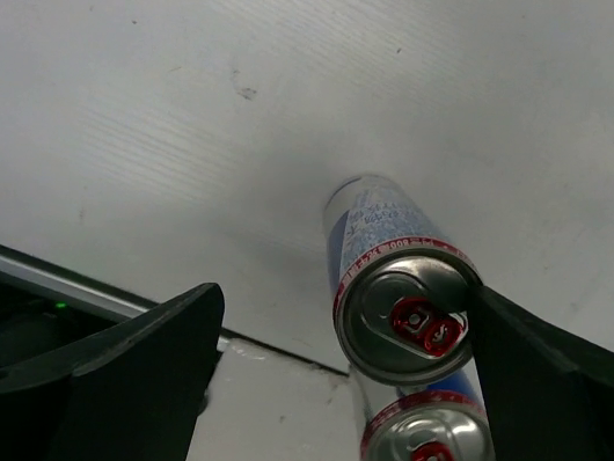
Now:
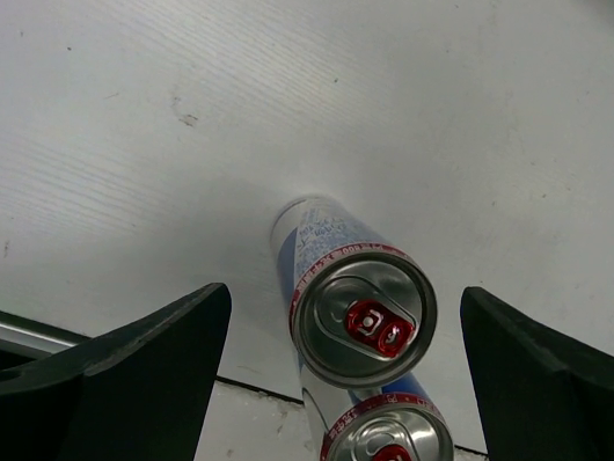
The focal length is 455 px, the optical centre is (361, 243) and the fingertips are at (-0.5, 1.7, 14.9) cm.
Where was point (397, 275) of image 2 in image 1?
[447, 272]
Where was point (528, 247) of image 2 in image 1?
[602, 234]
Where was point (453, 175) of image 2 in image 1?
[522, 154]
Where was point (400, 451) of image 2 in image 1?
[442, 448]
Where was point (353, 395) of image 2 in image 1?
[398, 388]
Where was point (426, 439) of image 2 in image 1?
[471, 438]
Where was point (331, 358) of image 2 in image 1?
[375, 353]
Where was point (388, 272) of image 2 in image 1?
[438, 269]
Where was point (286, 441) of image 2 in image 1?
[335, 413]
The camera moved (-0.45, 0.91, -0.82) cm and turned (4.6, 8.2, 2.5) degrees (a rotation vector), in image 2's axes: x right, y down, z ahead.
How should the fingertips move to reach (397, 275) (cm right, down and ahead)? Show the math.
Same point in image 1: (447, 272)
Lens distortion: small
With the camera's turn undone = (447, 272) rotated by (-4.6, -8.2, -2.5) degrees = (383, 306)
Shift in y = 306 - 275 = 31 px
Pixels from centre = 306 - 243 = 63 px
Depth = (focal length * move down - pixels from centre * move ahead) / shift = (455 * 0.91 - 63 * (-0.82)) / 31 = (414.05 - (-51.66)) / 31 = 465.71 / 31 = 15.0 cm
Right of the camera = (x - centre x) * depth / focal length = (397 - 361) * 15.0 / 455 = 1.2 cm
Down from the camera = (y - centre y) * depth / focal length = (275 - 243) * 15.0 / 455 = 1.1 cm
From the fingertips = (right, down, depth) - fingertips = (1.2, 1.1, 15.0) - (-0.5, 1.7, 14.9) = (1.7, -0.6, 0.1) cm
If I closed now, would that point be between the fingertips? maybe
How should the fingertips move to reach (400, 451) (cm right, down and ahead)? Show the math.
Same point in image 1: (442, 448)
Lens distortion: small
With the camera's turn undone = (442, 448) rotated by (-4.6, -8.2, -2.5) degrees = (388, 487)
Shift in y = 487 - 451 = 36 px
Pixels from centre = 487 - 243 = 244 px
Depth = (focal length * move down - pixels from centre * move ahead) / shift = (455 * 0.91 - 244 * (-0.82)) / 36 = (414.05 - (-200.08)) / 36 = 614.13 / 36 = 17.1 cm
Right of the camera = (x - centre x) * depth / focal length = (400 - 361) * 17.1 / 455 = 1.5 cm
Down from the camera = (y - centre y) * depth / focal length = (451 - 243) * 17.1 / 455 = 7.8 cm
From the fingertips = (right, down, depth) - fingertips = (1.5, 7.8, 17.1) - (-0.5, 1.7, 14.9) = (2.0, 6.1, 2.2) cm
If I closed now, would that point be between the fingertips? no
